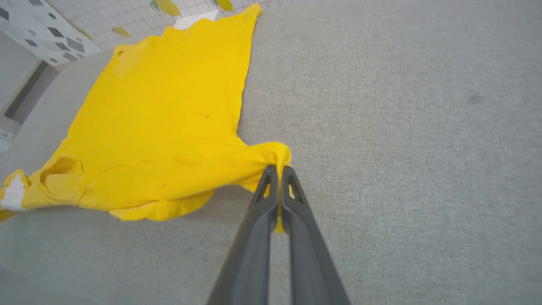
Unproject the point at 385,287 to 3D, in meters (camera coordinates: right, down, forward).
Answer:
(0.090, 0.108, 0.162)

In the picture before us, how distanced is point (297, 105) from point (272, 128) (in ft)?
0.138

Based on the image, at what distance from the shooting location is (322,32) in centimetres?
29.7

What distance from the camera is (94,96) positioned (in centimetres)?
38.7

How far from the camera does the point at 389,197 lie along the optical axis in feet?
0.601

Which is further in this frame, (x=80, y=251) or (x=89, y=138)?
(x=89, y=138)

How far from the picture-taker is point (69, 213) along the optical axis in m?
0.295

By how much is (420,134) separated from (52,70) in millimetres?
2293

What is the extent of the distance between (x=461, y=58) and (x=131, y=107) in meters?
0.445

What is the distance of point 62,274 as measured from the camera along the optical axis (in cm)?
26.5

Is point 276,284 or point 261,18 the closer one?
point 276,284

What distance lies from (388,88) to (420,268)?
173mm

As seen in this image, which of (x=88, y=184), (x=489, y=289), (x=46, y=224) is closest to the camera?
(x=489, y=289)

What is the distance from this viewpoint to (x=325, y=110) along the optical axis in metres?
0.234

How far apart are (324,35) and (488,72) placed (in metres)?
0.192

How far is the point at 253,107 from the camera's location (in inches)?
10.43

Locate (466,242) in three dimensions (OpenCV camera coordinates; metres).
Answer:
(0.153, 0.071, 0.156)

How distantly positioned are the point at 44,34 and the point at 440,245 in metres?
1.830

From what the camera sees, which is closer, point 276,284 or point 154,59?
point 276,284

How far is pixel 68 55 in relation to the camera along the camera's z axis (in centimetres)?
122.1

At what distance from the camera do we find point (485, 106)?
19.2 centimetres

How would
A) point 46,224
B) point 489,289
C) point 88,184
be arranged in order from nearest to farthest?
1. point 489,289
2. point 88,184
3. point 46,224

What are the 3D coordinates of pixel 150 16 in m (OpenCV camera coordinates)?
(-0.549, -0.616, 0.931)
